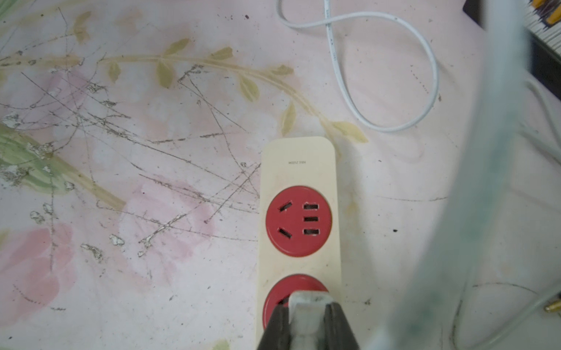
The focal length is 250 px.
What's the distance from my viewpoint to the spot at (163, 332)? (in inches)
Approximately 6.4 inches.
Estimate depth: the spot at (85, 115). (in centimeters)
The spot at (85, 115) sits about 22.8 centimeters away.
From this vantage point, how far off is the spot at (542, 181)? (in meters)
0.143 meters, roughly.
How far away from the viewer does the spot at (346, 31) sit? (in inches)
The spot at (346, 31) sits about 8.1 inches away.
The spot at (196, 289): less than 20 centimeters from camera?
Yes
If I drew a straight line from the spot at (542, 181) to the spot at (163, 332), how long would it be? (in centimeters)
They're about 25.9 centimeters apart.
